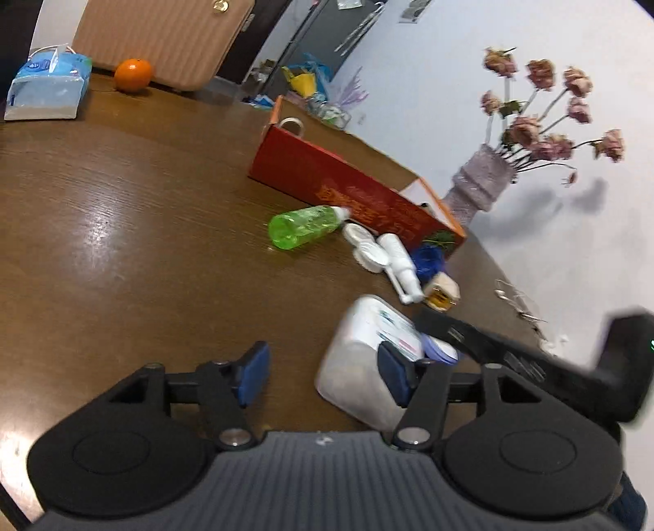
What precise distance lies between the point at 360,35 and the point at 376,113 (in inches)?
56.70

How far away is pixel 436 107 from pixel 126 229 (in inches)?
58.93

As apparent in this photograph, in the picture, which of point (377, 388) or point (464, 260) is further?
point (464, 260)

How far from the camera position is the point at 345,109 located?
2.141 m

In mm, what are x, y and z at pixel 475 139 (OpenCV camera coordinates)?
(594, -529, 1030)

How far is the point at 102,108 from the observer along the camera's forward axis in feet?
0.910

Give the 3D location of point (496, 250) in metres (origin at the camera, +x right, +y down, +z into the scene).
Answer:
(0.531, -0.066, 0.848)

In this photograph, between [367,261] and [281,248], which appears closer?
[281,248]

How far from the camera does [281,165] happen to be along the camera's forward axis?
0.333 metres

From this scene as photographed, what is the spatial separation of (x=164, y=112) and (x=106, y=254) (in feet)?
0.978

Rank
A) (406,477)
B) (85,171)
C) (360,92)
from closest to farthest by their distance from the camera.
(406,477), (85,171), (360,92)

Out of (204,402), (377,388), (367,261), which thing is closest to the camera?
(204,402)

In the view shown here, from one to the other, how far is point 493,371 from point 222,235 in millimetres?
225

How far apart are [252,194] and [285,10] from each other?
15.390 feet

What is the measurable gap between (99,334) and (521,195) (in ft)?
3.389

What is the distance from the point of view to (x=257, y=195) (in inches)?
12.78

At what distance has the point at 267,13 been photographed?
10.371ft

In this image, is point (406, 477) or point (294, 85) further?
point (294, 85)

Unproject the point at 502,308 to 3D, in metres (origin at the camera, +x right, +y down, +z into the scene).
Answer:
(0.364, 0.075, 0.554)

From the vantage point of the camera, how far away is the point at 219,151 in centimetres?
35.2

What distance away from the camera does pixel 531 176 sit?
0.769m

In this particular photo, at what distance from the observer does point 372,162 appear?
1.864 feet

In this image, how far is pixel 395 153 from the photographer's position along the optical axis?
4.812ft
